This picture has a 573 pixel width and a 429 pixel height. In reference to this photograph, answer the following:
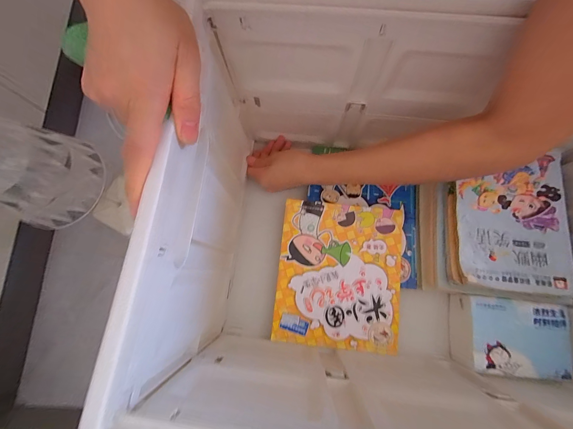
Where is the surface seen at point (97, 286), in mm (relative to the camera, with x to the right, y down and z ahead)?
(-321, 122, 461)

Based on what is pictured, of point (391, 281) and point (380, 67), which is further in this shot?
point (391, 281)

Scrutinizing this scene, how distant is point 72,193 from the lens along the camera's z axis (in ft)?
0.97

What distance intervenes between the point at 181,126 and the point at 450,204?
0.36 metres

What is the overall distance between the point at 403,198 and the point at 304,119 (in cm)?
20.1

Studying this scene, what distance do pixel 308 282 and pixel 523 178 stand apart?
1.088 ft

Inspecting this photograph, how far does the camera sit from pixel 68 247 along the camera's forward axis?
1.479 ft

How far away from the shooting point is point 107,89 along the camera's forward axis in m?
0.18

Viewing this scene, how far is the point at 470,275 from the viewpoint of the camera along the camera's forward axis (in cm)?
33.8

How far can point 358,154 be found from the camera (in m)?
0.34

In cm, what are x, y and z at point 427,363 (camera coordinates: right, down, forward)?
(18.3, 19.3, 35.2)

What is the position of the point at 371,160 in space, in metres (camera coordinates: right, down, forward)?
(0.101, -0.064, 0.324)

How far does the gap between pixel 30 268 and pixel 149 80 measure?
1.417ft

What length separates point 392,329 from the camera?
1.270 feet

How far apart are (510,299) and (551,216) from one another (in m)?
0.12

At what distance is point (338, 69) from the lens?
295mm

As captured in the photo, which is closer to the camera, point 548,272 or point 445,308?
point 548,272

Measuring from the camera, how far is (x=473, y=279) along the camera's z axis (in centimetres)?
33.7

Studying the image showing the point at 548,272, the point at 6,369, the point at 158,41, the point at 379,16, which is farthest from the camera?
the point at 6,369

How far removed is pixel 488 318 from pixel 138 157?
1.476ft

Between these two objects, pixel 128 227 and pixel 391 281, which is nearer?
pixel 391 281

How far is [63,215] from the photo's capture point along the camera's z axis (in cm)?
29.6

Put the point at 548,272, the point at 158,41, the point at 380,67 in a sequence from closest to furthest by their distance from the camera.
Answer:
the point at 158,41, the point at 380,67, the point at 548,272
